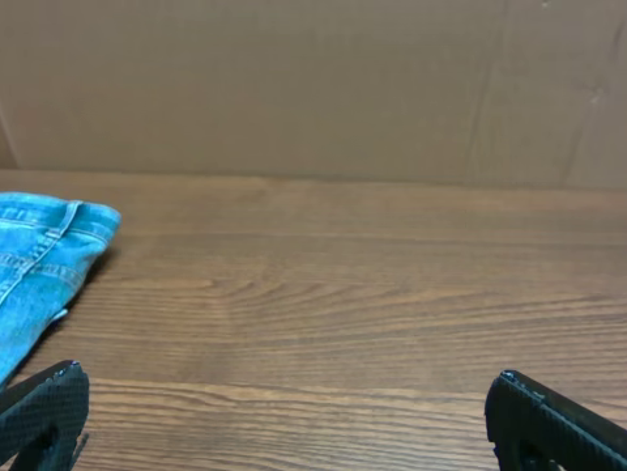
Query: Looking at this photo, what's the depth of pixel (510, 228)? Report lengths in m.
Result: 0.517 meters
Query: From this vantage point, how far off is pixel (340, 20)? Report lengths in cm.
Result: 51.1 centimeters
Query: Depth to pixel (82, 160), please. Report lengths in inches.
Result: 23.8 inches
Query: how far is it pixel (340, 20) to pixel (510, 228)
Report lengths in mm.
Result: 321 millimeters
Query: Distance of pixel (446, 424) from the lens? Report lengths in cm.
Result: 28.0 centimeters
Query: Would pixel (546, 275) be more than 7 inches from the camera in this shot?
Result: yes
